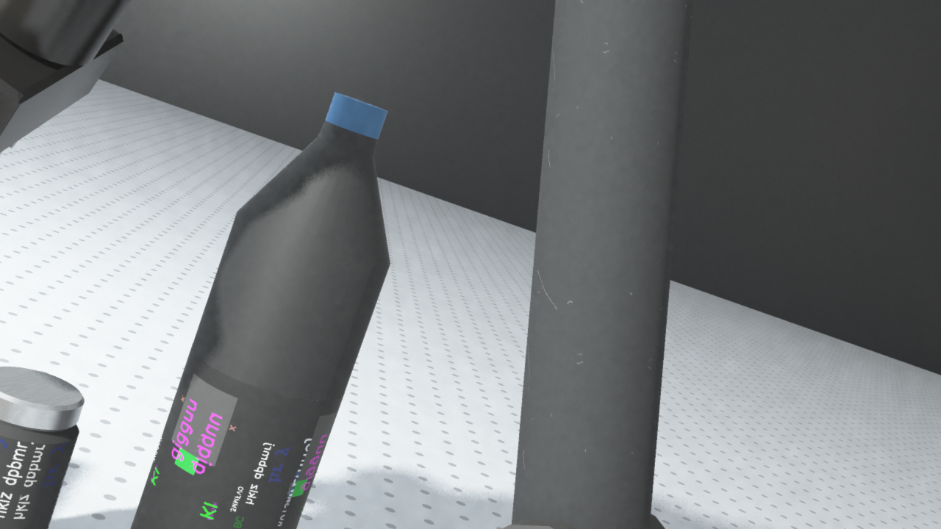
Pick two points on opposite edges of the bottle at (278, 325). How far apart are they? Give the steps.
Real size ≈ 8.5 cm
Edges: (206, 301), (358, 352)
Apparent size = √((358 - 206)² + (352 - 301)²) = 160 px
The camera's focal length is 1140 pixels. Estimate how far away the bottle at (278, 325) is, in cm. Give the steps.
Depth = focal length · real size / apparent size = 1140 · 8.5 / 160 = 60.6 cm
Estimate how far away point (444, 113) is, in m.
3.963
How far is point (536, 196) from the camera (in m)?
4.040
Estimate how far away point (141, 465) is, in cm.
84.3
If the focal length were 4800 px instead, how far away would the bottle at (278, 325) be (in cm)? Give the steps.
Depth = focal length · real size / apparent size = 4800 · 8.5 / 160 = 255.0 cm
